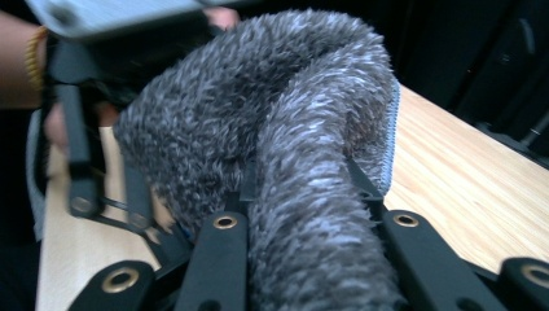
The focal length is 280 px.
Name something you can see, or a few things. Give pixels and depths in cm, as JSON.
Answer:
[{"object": "grey fuzzy cloth", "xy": [285, 170], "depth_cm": 7.8}]

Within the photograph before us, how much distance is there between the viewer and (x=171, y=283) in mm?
69

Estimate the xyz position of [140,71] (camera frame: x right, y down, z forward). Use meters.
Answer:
(-0.056, -0.035, 0.119)

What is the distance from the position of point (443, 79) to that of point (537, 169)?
3.680 ft

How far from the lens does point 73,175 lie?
0.357 feet

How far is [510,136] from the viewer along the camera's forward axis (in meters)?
1.509

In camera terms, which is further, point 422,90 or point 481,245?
point 422,90

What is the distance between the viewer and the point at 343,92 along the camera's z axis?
0.090 metres

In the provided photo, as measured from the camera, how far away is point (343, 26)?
9.4 cm

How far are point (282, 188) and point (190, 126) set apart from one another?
0.049 metres

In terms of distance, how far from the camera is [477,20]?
115.7cm

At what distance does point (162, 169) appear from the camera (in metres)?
0.100

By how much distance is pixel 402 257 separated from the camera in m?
0.060

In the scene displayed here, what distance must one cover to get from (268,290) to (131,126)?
0.291 feet

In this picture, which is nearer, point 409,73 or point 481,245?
point 481,245

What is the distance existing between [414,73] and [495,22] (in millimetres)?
343

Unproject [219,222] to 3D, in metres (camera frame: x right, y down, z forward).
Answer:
(-0.014, 0.018, 0.075)

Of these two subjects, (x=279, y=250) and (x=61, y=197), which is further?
(x=61, y=197)
